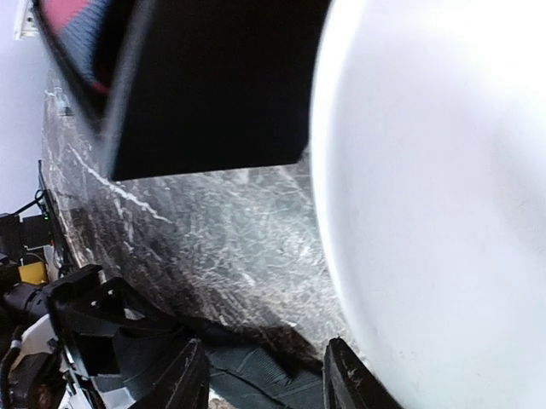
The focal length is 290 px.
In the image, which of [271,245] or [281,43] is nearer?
[281,43]

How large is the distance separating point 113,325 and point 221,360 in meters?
0.077

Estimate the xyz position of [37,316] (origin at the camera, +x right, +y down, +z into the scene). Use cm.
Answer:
(-19.6, 9.6, 18.7)

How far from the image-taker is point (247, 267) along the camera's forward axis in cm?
14.3

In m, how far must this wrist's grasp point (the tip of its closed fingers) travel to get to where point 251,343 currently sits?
0.062

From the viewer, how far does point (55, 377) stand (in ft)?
0.450

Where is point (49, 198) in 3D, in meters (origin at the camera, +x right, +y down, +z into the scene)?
(-0.444, -0.013, 0.491)

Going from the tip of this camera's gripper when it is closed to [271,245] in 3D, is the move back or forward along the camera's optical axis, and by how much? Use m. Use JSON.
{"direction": "forward", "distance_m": 0.037}

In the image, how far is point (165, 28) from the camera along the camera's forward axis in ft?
0.147

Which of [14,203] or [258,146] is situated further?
[14,203]

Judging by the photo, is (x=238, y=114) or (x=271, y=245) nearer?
(x=238, y=114)

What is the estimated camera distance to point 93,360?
179 millimetres

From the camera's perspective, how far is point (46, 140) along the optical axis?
0.465 meters

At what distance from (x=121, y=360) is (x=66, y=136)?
33.0 centimetres

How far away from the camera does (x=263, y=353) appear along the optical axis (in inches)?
5.58

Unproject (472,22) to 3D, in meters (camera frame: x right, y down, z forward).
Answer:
(0.064, -0.056, 0.062)

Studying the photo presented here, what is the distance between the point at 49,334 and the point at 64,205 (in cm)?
29.3

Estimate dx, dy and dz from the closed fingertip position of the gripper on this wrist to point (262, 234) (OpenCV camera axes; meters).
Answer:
(-0.002, -0.038, 0.039)

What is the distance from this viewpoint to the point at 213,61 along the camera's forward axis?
0.188ft

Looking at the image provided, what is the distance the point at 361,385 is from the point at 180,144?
7.6 cm

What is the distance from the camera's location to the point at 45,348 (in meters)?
0.160

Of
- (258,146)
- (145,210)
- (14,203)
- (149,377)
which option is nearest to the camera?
(258,146)

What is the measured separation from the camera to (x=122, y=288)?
212 mm

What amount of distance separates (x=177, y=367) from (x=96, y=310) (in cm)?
14.4

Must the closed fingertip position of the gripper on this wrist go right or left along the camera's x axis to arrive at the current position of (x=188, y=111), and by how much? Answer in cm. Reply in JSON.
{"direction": "left", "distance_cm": 1.8}

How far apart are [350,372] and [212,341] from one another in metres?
0.119

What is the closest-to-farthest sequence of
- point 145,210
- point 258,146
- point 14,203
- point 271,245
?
point 258,146, point 271,245, point 145,210, point 14,203
